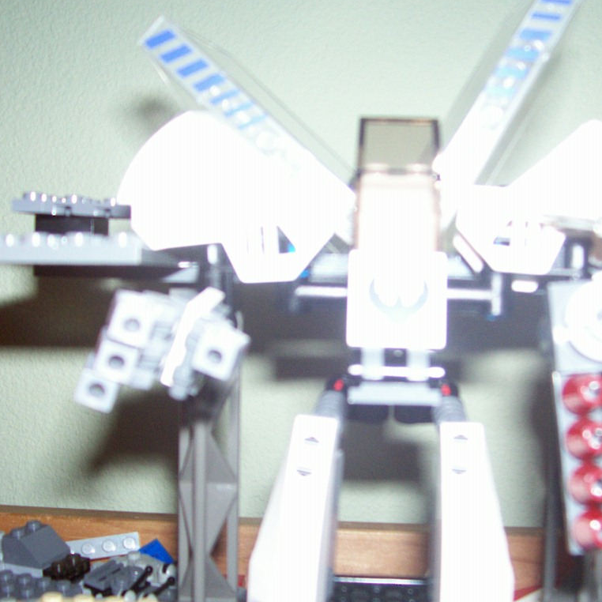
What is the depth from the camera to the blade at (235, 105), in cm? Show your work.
Edge pixels: (140, 38), (352, 168)
Actual size across the line of sight ≈ 5.2 cm
Apparent size = sqrt((352 - 140)^2 + (168 - 38)^2) = 249 px
Focal length ≈ 940 px
Distance = focal length * actual size / apparent size = 940 * 5.2 / 249 = 19.6 cm
